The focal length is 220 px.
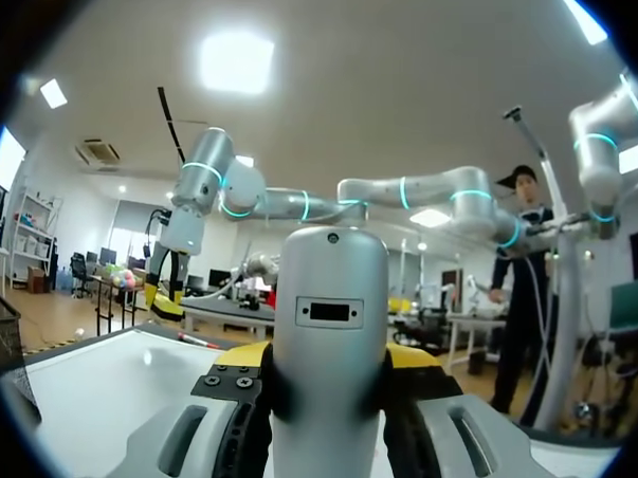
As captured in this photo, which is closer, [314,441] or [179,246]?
[314,441]

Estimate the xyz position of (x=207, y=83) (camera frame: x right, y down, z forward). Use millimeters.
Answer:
(-1025, -1428, 1486)

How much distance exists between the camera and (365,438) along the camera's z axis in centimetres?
6.5

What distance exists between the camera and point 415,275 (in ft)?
16.18

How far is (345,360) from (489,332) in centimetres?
378.5

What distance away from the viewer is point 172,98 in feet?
5.55

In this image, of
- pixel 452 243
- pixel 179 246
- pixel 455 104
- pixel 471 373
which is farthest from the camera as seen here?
pixel 452 243

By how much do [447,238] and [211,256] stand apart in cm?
533.3

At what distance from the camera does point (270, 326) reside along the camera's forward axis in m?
1.35

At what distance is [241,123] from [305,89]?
889 mm

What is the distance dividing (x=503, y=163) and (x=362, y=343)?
325.8 cm

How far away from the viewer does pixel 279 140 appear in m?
2.53

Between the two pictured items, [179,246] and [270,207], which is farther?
[270,207]

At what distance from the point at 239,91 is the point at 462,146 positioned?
2.48 metres

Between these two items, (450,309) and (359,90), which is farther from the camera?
(450,309)

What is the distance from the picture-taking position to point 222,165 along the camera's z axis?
17.27 inches

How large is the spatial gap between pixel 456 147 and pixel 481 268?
3046mm

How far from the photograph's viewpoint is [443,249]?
4.76 metres

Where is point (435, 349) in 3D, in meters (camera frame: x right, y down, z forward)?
(1.268, 1.205, 2.003)

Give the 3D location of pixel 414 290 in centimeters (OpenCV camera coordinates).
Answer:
(222.9, 119.3, 483.4)

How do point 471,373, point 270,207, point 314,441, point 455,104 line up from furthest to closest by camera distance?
point 471,373 > point 455,104 > point 270,207 > point 314,441

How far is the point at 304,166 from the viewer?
3.07 metres

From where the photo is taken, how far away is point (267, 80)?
1.66m
